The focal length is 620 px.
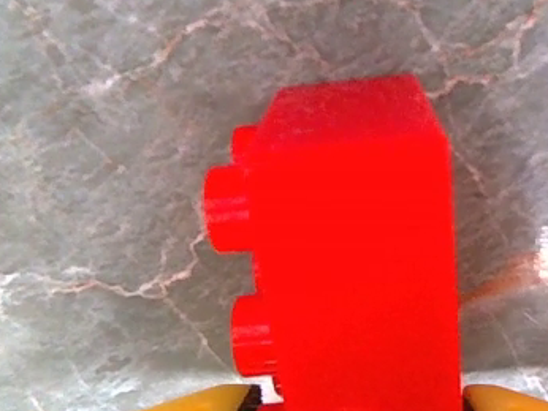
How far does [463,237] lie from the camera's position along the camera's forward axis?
91 mm

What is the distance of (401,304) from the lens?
0.06 m

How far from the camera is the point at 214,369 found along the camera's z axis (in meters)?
0.10

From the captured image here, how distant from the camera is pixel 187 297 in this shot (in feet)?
0.33

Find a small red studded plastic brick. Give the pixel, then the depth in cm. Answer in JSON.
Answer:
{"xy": [365, 277], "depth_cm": 6.0}

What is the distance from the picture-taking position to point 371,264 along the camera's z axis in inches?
2.35

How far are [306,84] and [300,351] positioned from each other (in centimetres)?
3.8

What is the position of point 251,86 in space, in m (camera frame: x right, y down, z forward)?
(-0.003, -0.016, 0.086)

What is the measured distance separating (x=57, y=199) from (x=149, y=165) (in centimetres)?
1.5

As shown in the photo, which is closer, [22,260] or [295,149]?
[295,149]

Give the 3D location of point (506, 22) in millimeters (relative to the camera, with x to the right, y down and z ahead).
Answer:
(31, -24, 79)

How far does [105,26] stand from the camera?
0.279 feet

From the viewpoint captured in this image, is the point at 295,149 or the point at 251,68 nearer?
the point at 295,149

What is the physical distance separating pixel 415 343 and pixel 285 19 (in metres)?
0.04

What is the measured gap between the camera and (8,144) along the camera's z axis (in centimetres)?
9.3

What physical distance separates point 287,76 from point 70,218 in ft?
0.13

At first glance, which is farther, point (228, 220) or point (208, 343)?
point (208, 343)

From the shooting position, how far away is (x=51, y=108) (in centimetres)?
9.0
